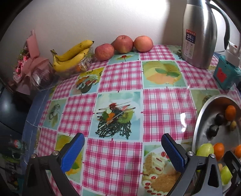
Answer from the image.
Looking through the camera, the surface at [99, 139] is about 7.5 inches away.
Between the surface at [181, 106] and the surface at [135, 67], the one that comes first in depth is the surface at [181, 106].
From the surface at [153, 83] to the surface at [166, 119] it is 3.9 inches.
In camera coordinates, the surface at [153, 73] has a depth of 9.4 inches.
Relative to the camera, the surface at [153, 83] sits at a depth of 8.7 inches.
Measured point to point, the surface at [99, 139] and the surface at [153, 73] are 8.7 inches apart.
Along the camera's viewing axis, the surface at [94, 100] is 9.7 inches out.
